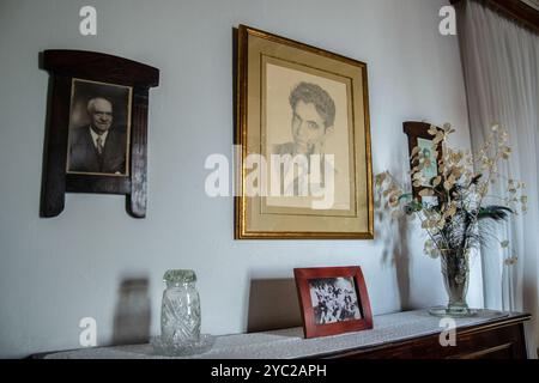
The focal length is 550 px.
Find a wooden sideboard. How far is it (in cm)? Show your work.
Pixel: (358, 342)
Opposite edges: (38, 357), (524, 332)
Apparent span = √((524 - 38)² + (357 - 332)²) = 487 px
Real span ≈ 117.7 cm
Depth = focal length × real span / apparent span = 550 × 117.7 / 487 = 132.9 cm
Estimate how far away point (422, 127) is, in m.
1.886
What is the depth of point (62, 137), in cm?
122.3
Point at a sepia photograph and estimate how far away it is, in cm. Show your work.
Pixel: (98, 128)
Opposite edges: (98, 174), (100, 83)
Apparent span = √((100 - 98)² + (174 - 83)²) = 91 px
Real span ≈ 21.1 cm
Depth = focal length × real span / apparent span = 550 × 21.1 / 91 = 127.5 cm
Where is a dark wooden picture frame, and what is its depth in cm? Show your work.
Pixel: (62, 120)
Opposite edges: (92, 192), (97, 53)
Apparent span = √((97 - 92)² + (192 - 53)²) = 139 px
Real span ≈ 31.8 cm
Depth = focal length × real span / apparent span = 550 × 31.8 / 139 = 125.8 cm
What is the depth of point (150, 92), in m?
1.350
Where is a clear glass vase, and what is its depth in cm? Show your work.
Pixel: (180, 309)
Opposite edges: (180, 269), (180, 344)
Apparent span = 344 - 269 = 75 px
Real span ≈ 16.5 cm
Depth = focal length × real span / apparent span = 550 × 16.5 / 75 = 121.0 cm
